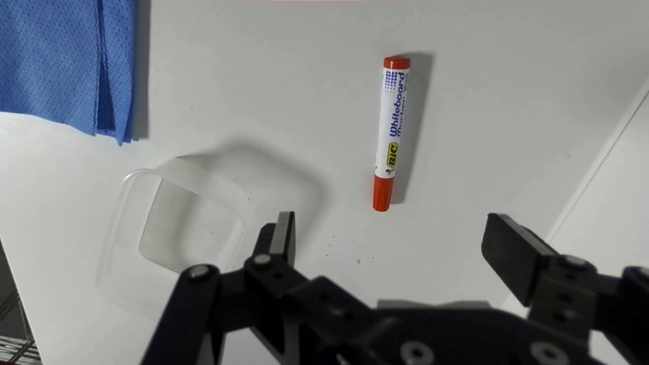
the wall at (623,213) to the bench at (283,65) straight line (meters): 0.334
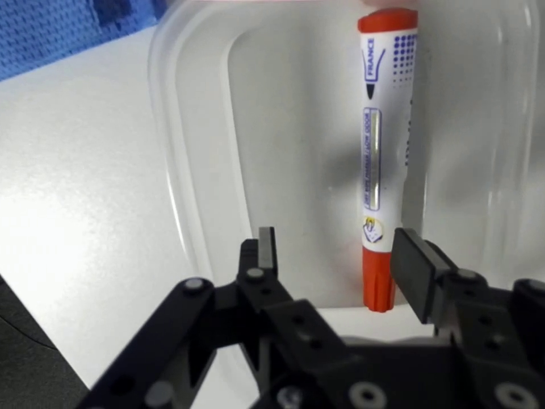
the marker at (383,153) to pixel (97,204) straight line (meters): 0.146
